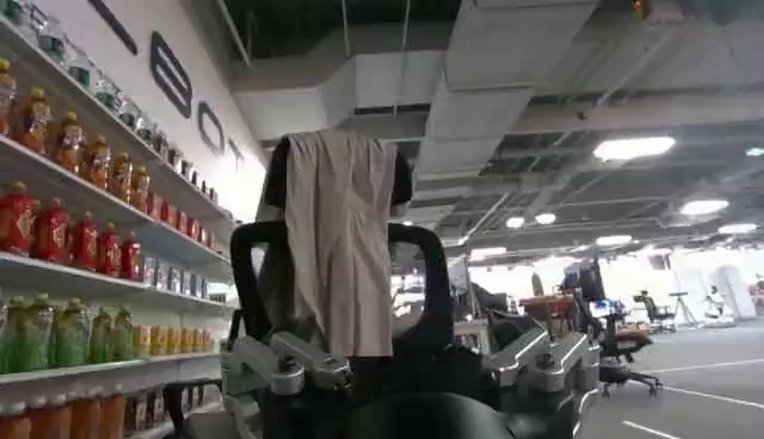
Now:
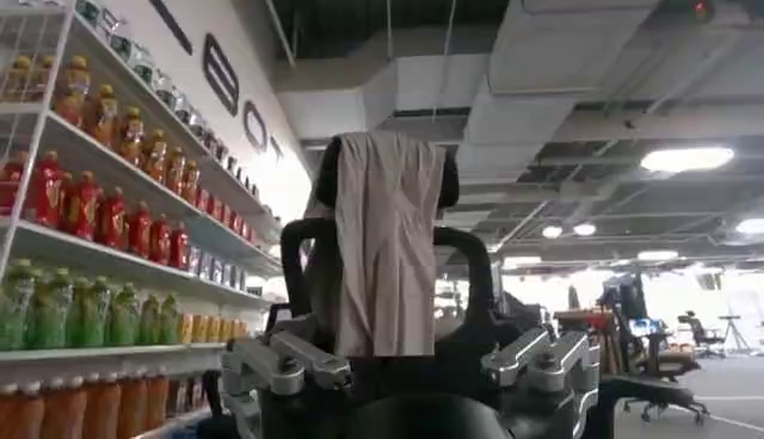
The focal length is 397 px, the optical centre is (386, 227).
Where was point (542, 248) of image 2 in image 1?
[506, 239]
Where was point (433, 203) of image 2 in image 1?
[386, 201]
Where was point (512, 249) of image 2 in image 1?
[478, 241]
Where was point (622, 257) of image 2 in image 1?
[581, 243]
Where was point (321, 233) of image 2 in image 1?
[273, 236]
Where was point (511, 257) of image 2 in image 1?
[477, 248]
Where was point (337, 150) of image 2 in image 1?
[285, 152]
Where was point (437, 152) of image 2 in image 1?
[388, 150]
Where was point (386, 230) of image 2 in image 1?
[339, 231]
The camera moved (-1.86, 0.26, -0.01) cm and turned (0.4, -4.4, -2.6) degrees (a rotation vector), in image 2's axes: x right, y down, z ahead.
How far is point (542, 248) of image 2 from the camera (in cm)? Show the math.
In image 1: (506, 239)
Lens distortion: small
Corrected for the turn = (506, 239) rotated by (-0.4, 4.4, 2.6) degrees = (539, 248)
Shift in x = 539 - 542 = -3 px, too small to triangulate
Estimated depth ~ 272.6 cm
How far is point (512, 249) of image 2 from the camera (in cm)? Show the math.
In image 1: (478, 241)
Lens distortion: small
Corrected for the turn = (478, 241) rotated by (-0.4, 4.4, 2.6) degrees = (510, 249)
Shift in x = 510 - 512 = -2 px, too small to triangulate
Estimated depth ~ 275.4 cm
